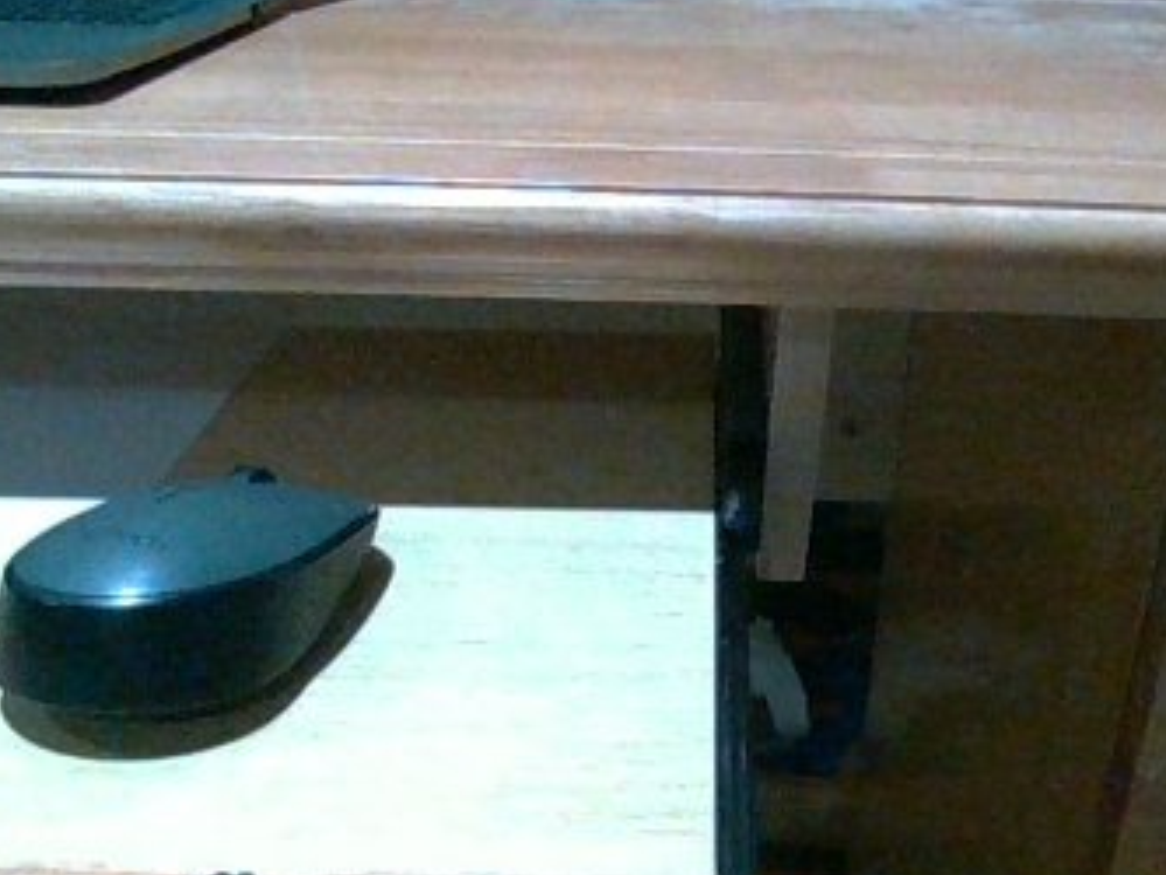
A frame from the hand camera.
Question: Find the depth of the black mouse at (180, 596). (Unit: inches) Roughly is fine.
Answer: 10

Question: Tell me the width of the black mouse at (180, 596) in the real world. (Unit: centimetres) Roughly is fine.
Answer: 7

